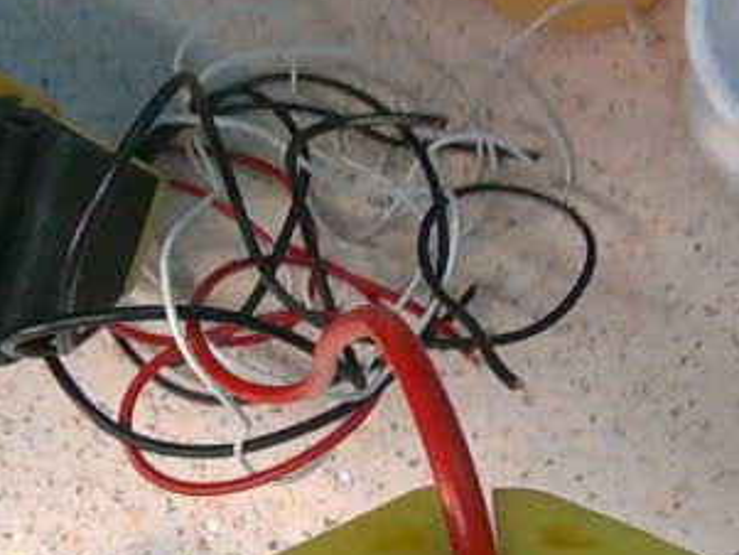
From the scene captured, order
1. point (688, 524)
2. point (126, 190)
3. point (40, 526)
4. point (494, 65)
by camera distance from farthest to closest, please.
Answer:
point (494, 65) → point (40, 526) → point (688, 524) → point (126, 190)

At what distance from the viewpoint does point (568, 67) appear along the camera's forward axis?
0.324 metres

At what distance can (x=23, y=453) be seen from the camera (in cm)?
31.2

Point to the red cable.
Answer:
[440, 443]

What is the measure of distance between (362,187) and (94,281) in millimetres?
104

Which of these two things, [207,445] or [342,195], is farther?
[342,195]

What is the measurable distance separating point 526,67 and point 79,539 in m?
0.206

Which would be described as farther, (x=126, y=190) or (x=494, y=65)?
(x=494, y=65)

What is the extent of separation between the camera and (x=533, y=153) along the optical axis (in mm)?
318

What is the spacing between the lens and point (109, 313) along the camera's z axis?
0.837 feet

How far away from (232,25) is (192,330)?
0.114 metres

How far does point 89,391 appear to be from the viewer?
1.031ft

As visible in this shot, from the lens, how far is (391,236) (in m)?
0.316

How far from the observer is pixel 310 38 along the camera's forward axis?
337mm

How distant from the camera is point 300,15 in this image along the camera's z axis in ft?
1.113

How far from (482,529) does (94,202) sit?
0.580 feet

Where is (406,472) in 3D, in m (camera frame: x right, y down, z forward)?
(0.012, 0.058, 0.298)

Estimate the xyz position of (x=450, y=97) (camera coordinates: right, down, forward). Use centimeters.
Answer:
(2.8, -6.2, 32.6)
